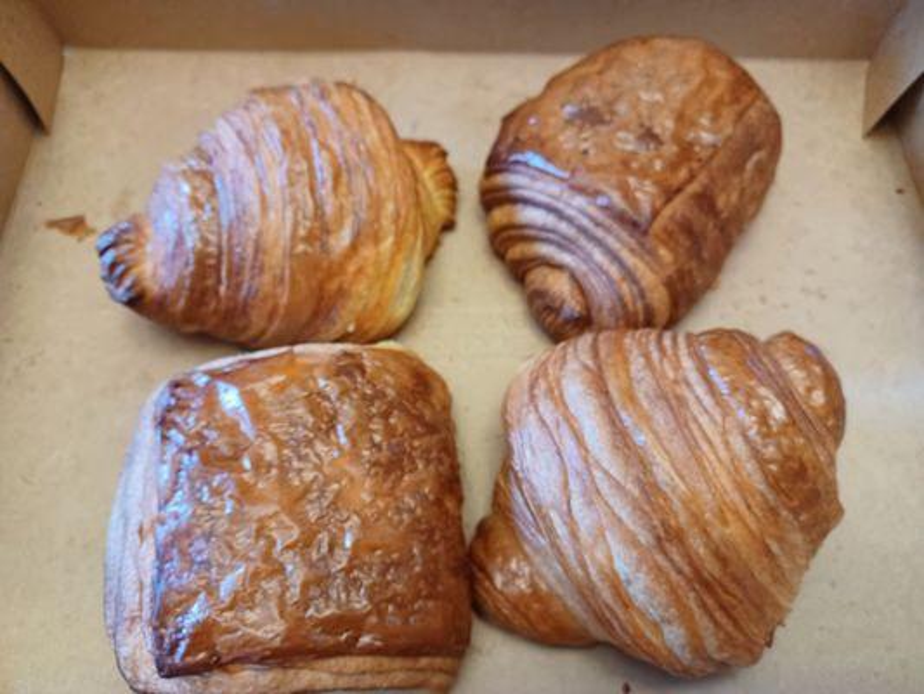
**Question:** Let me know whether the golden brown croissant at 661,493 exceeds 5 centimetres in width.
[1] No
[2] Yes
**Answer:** [2]

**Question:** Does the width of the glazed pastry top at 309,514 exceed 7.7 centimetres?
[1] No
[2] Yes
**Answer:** [2]

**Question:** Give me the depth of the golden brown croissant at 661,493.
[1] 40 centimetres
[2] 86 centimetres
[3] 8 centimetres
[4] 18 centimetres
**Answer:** [1]

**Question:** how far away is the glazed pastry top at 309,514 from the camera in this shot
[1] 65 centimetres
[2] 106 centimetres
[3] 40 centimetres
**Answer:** [3]

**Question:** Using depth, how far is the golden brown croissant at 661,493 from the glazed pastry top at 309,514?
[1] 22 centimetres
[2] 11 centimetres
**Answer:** [2]

